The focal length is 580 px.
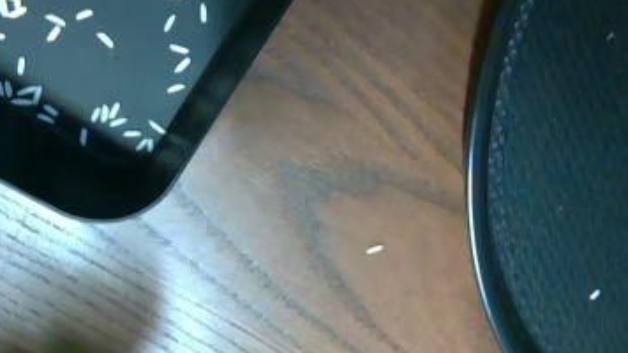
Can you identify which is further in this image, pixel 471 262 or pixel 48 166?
pixel 471 262

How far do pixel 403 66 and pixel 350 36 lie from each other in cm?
2.4

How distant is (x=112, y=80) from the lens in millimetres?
204

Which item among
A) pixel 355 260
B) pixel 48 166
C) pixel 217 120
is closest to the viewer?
pixel 48 166

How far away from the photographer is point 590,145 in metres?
0.236

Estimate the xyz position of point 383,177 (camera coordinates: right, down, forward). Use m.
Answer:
(0.028, 0.000, 0.232)

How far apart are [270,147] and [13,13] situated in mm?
99

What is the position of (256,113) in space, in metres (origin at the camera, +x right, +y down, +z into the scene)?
(-0.022, -0.024, 0.219)

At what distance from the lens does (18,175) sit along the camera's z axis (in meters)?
0.177

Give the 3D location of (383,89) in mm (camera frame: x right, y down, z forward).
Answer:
(27, -34, 223)

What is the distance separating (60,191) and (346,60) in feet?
0.361

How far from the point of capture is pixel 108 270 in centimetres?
22.7

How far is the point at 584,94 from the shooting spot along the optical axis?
230 millimetres

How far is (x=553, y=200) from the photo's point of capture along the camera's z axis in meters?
0.241

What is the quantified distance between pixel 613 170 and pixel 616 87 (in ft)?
0.116

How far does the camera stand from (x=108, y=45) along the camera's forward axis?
201mm

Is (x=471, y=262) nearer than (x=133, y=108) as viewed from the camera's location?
No

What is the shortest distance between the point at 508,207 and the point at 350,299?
0.255 ft

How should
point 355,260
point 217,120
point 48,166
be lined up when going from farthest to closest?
point 355,260, point 217,120, point 48,166

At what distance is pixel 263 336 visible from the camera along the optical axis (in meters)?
0.245

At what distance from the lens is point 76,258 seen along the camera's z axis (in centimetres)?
22.4

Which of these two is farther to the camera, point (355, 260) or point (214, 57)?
point (355, 260)
